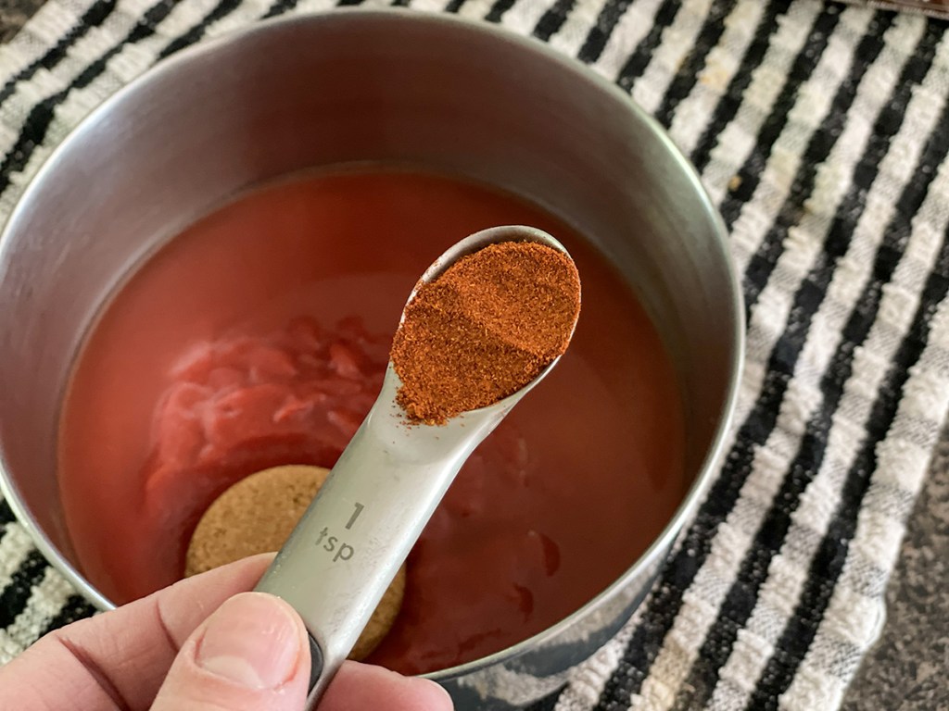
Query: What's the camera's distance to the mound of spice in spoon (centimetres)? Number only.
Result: 24.6
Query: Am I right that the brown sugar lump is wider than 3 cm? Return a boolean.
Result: true
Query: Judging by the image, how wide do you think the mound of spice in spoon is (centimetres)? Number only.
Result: 2.5
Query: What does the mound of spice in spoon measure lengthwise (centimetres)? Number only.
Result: 4.0
